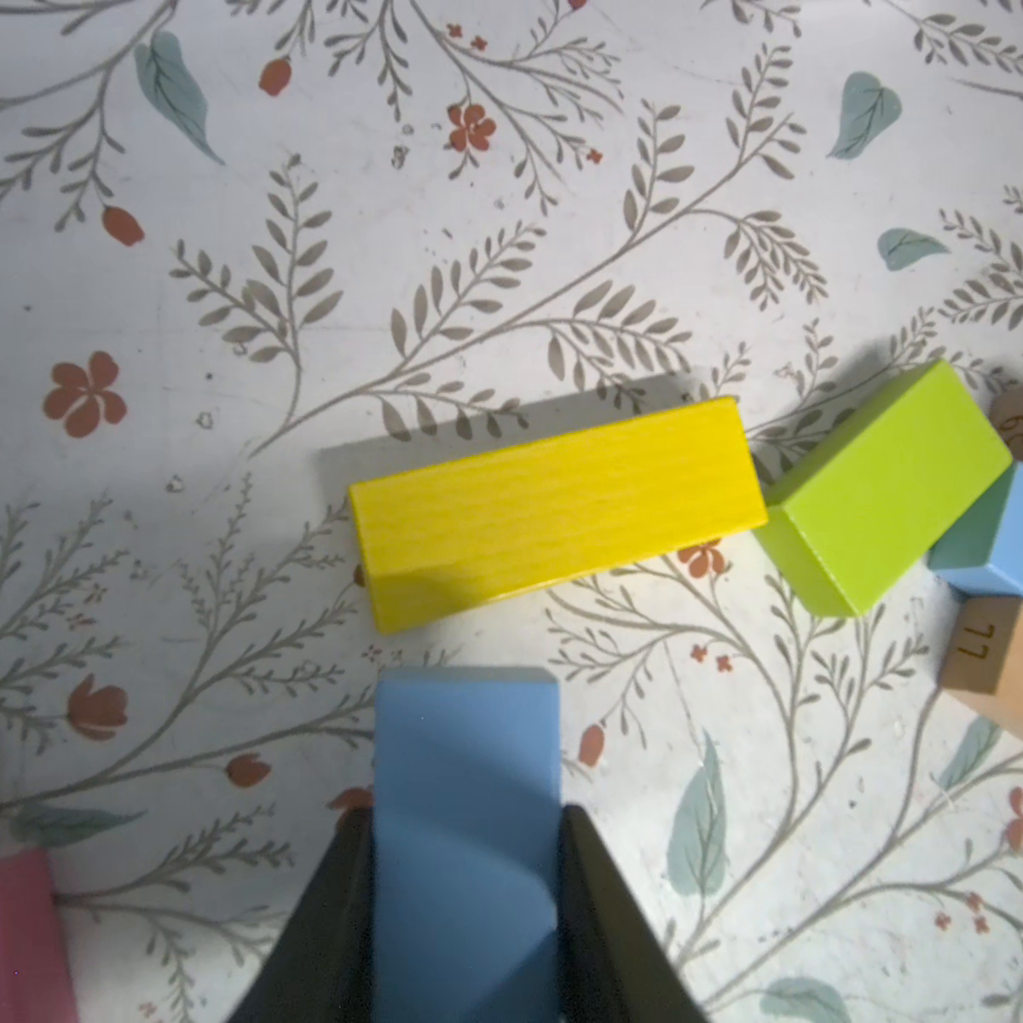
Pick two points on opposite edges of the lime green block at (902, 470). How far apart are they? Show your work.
Real size ≈ 6.3 cm
Edge pixels: (787, 580), (974, 402)
Apparent size = √((974 − 787)² + (580 − 402)²) = 258 px
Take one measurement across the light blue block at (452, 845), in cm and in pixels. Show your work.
Real size ≈ 2.7 cm
Edge pixels: (374, 845), (557, 846)
Apparent size = √((557 − 374)² + (846 − 845)²) = 183 px
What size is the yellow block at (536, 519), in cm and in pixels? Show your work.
Real size ≈ 8.8 cm
Edge pixels: (363, 560), (754, 469)
Apparent size = √((754 − 363)² + (560 − 469)²) = 401 px
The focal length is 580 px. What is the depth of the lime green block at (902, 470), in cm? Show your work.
Distance = focal length × real size ÷ apparent size = 580 × 6.3 ÷ 258 = 14.2 cm
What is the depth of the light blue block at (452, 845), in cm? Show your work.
Distance = focal length × real size ÷ apparent size = 580 × 2.7 ÷ 183 = 8.6 cm
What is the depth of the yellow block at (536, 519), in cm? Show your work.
Distance = focal length × real size ÷ apparent size = 580 × 8.8 ÷ 401 = 12.7 cm
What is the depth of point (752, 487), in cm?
12.9
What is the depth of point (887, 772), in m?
0.141
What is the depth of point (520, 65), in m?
0.150
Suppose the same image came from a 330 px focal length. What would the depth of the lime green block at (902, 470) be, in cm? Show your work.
Distance = focal length × real size ÷ apparent size = 330 × 6.3 ÷ 258 = 8.1 cm
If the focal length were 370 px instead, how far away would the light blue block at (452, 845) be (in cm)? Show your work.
Distance = focal length × real size ÷ apparent size = 370 × 2.7 ÷ 183 = 5.5 cm
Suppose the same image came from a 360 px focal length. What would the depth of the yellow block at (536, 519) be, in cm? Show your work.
Distance = focal length × real size ÷ apparent size = 360 × 8.8 ÷ 401 = 7.9 cm
